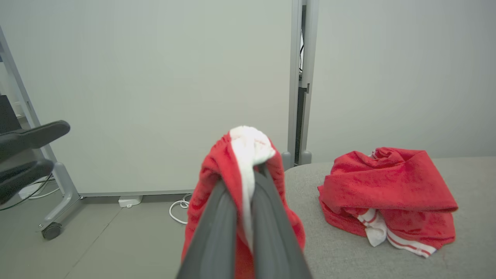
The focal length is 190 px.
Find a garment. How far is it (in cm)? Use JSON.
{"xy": [386, 200], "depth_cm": 21.8}
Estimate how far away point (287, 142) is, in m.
0.74
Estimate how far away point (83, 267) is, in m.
0.60
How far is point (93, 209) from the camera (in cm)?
85.1
